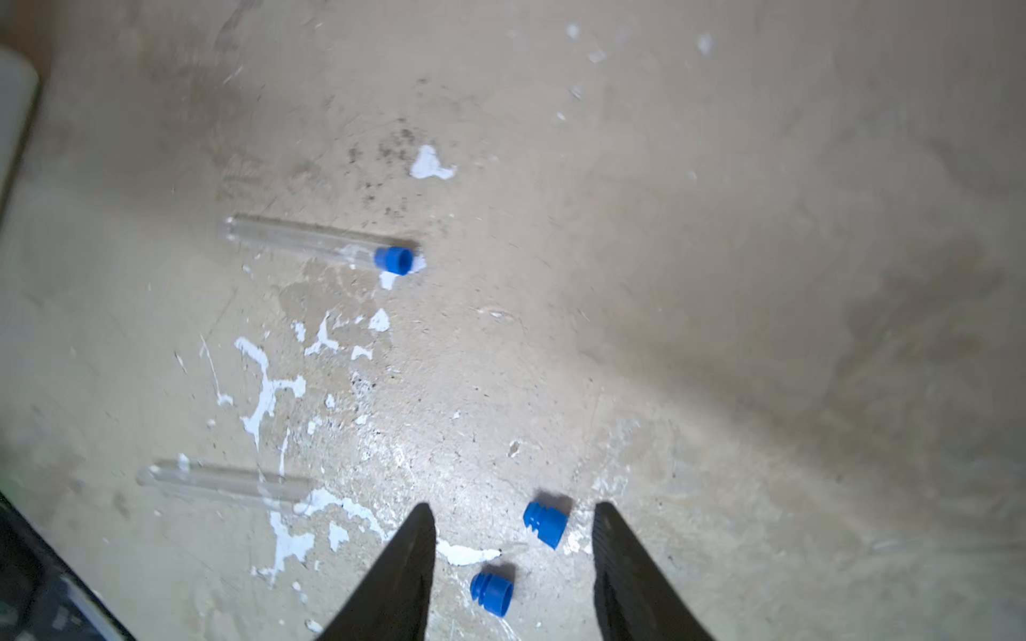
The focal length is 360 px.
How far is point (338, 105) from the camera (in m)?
0.251
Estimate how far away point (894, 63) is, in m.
0.163
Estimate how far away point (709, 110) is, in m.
0.183
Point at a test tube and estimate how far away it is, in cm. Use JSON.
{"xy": [350, 248], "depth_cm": 22.7}
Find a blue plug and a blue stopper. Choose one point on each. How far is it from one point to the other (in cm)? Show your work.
Blue plug: at (489, 588), depth ~ 18.3 cm
Blue stopper: at (543, 519), depth ~ 17.9 cm
Offset in the image plane ~ 4.4 cm
Depth offset = 18.3 - 17.9 = 0.4 cm
Distance = sqrt(offset in the image plane**2 + depth offset**2) = sqrt(4.4**2 + 0.4**2) = 4.4 cm
